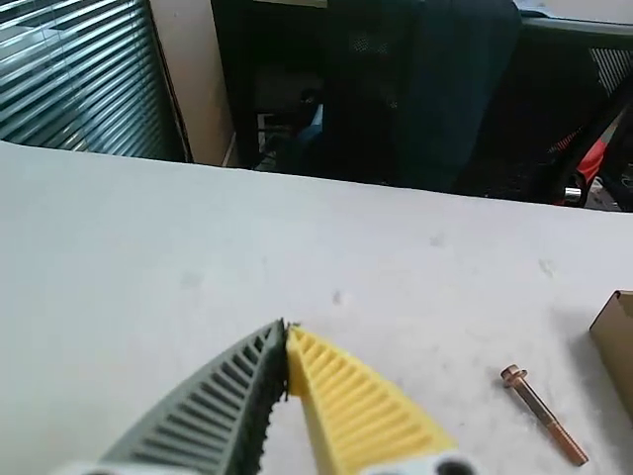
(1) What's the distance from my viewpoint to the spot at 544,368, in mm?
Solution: 338 millimeters
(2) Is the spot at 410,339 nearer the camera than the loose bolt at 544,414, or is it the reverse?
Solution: the loose bolt at 544,414
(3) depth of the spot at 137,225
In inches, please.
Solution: 19.2 inches
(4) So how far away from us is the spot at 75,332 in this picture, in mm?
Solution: 382 millimeters
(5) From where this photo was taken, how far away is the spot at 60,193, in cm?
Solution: 53.1 centimeters
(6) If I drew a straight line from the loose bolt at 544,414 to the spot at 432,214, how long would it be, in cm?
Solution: 24.7 centimeters
